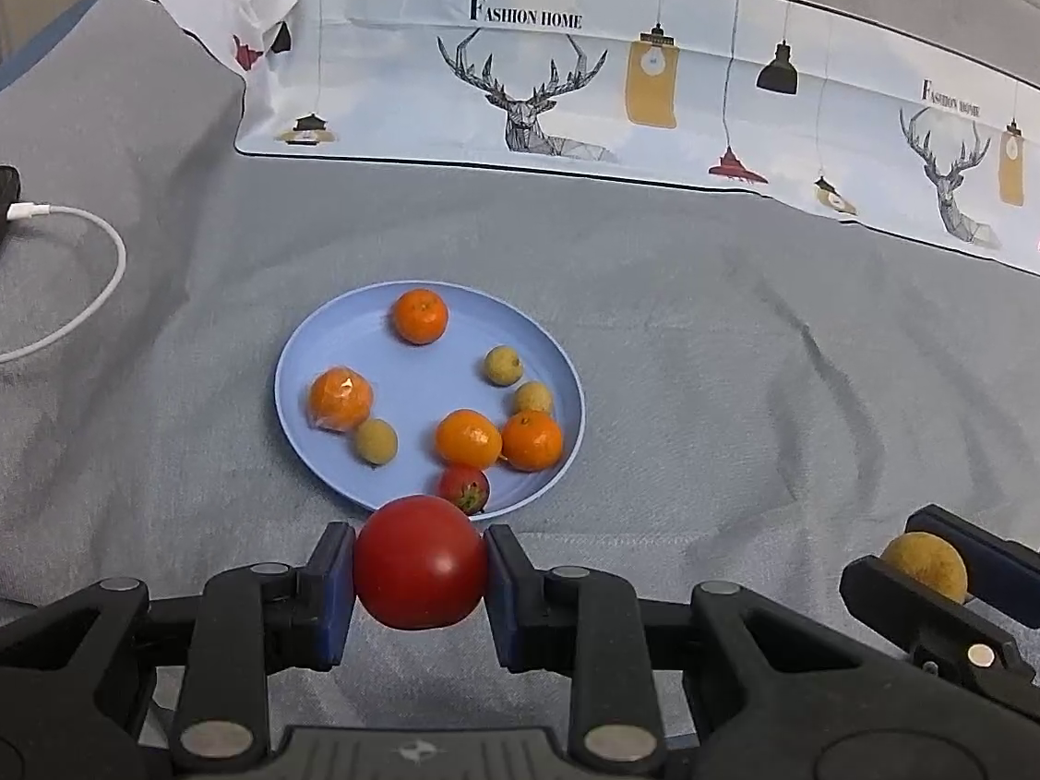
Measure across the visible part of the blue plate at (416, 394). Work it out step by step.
True span ~ 19.7 cm
Edges: (275, 383), (583, 414)
Span in the image = sqrt((583 - 275)**2 + (414 - 383)**2) = 310 px
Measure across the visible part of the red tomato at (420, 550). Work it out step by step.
True span ~ 2.8 cm
Edges: (420, 495), (420, 629)
Span in the image = 629 - 495 = 134 px
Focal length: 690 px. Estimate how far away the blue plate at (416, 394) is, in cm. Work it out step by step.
Depth = focal length * true span / span in the image = 690 * 19.7 / 310 = 43.8 cm
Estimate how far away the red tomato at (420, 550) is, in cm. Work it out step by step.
Depth = focal length * true span / span in the image = 690 * 2.8 / 134 = 14.4 cm
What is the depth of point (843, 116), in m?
0.71
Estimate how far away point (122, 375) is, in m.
0.39
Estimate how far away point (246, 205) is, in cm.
57.8
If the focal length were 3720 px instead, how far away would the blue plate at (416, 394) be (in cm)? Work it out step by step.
Depth = focal length * true span / span in the image = 3720 * 19.7 / 310 = 236.4 cm
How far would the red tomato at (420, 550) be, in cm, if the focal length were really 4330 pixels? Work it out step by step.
Depth = focal length * true span / span in the image = 4330 * 2.8 / 134 = 90.5 cm
